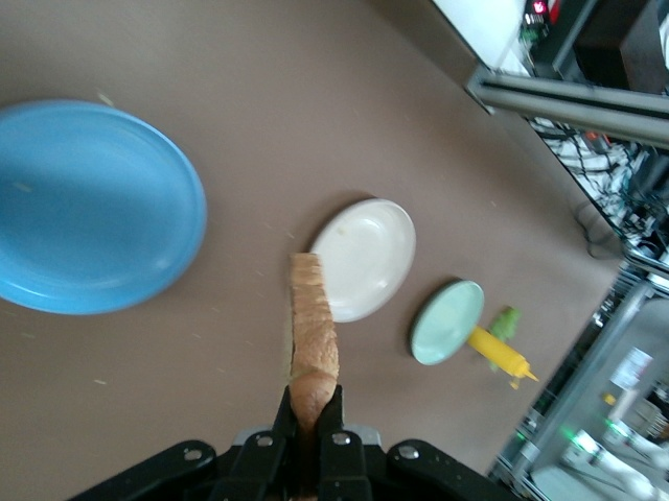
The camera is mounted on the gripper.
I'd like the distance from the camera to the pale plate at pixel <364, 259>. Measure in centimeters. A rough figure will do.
about 62 cm
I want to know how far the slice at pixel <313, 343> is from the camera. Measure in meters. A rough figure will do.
about 0.15 m
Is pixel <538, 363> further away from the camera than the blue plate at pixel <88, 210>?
yes
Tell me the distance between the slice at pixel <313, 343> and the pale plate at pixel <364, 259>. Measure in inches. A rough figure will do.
about 19 in
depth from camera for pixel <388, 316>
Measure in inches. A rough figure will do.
about 29 in
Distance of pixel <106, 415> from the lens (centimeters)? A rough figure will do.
about 49 cm
